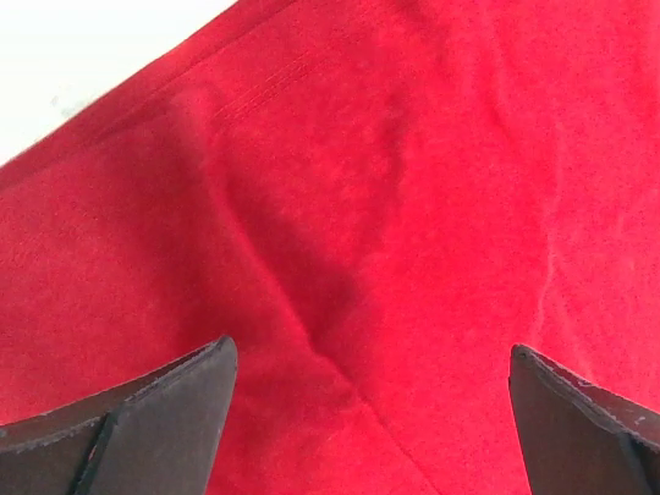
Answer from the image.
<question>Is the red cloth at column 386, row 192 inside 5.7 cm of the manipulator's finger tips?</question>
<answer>No.</answer>
